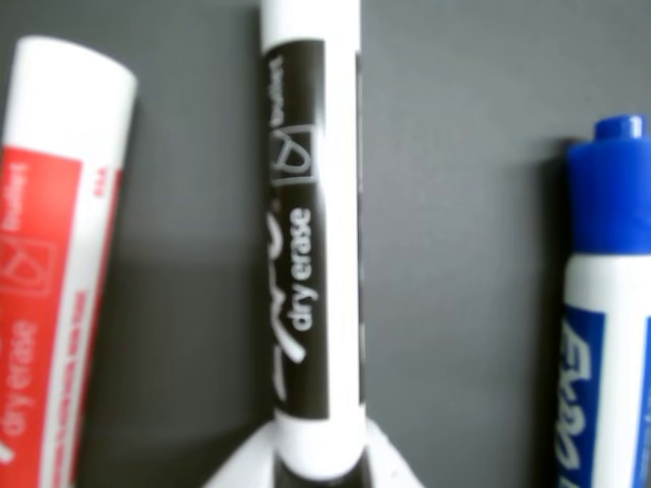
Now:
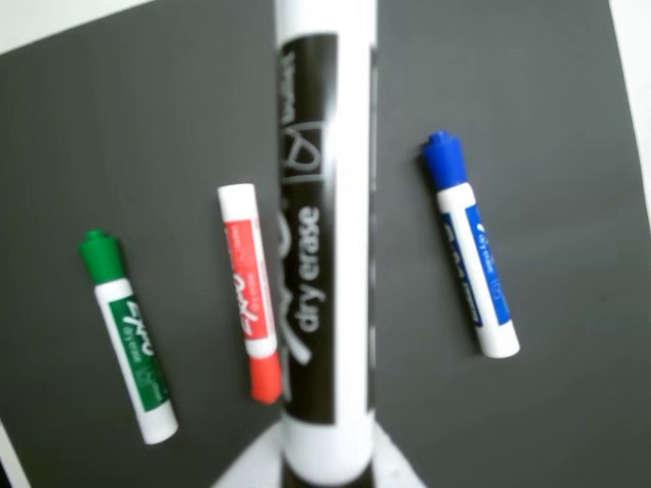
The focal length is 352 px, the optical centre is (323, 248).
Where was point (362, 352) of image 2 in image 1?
on the gripper
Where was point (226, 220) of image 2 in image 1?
[8, 141]
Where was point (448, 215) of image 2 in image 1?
[596, 318]
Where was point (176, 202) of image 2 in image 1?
out of view
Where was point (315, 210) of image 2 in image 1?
moved
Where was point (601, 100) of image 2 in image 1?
out of view
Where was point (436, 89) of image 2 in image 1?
[611, 43]
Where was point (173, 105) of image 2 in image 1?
out of view
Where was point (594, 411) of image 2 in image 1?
out of view
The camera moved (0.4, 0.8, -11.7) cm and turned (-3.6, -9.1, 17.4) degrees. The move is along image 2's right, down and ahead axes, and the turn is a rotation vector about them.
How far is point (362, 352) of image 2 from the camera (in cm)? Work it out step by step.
Same point in image 1: it moves with the camera, so can't triangulate
Estimated depth ≈ 6.5 cm
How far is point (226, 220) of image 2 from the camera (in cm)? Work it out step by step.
Same point in image 1: (8, 141)
Lens distortion: small
With the camera's turn undone = (8, 141) rotated by (3.6, 9.1, -17.4) degrees = (76, 213)
Parallax in x = 76 - 226 = -150 px
Pixels from centre = 76 - 323 = -247 px
Depth = (focal length · move right - pixels from centre · move ahead) / parallax = (352 · 0.4 - (-247) · (-11.7)) / (-150) = (140.8 - 2889.9) / (-150) = -2749.1 / (-150) = 18.3 cm
